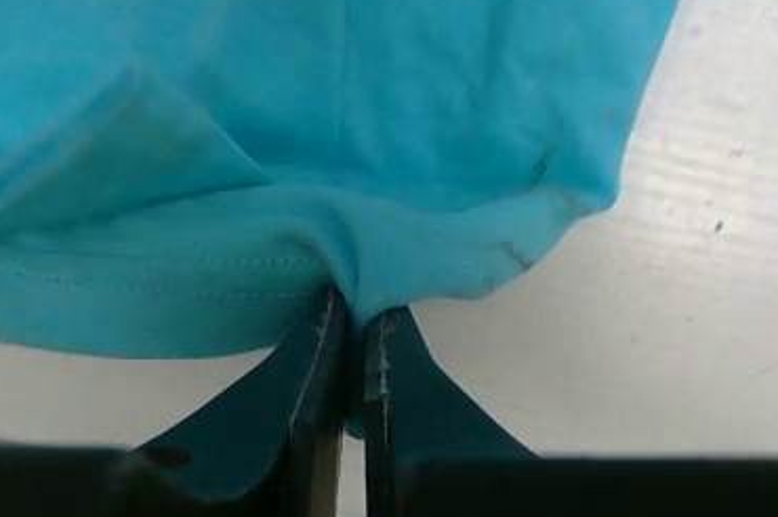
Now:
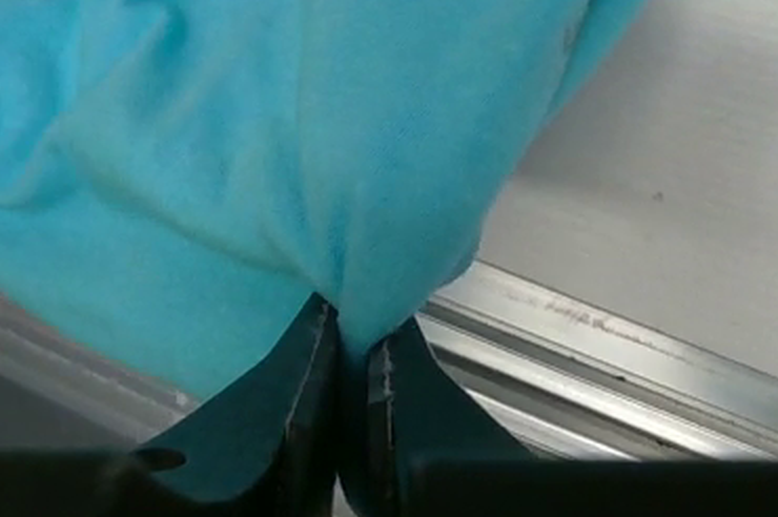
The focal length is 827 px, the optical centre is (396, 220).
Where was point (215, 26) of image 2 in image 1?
hidden
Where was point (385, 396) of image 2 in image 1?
on the gripper
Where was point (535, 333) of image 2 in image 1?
out of view
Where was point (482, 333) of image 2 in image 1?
out of view
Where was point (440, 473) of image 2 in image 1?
on the gripper
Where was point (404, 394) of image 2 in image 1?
on the gripper
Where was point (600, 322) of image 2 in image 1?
out of view
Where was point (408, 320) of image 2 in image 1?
on the gripper
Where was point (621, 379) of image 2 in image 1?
out of view
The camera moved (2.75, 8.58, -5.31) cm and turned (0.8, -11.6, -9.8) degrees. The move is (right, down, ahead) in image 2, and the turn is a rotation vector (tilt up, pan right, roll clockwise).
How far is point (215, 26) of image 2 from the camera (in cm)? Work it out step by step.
Same point in image 1: hidden, so can't triangulate
Depth ≈ 19.5 cm
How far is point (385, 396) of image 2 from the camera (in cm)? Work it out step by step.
Same point in image 1: it moves with the camera, so can't triangulate
Depth ≈ 9.9 cm
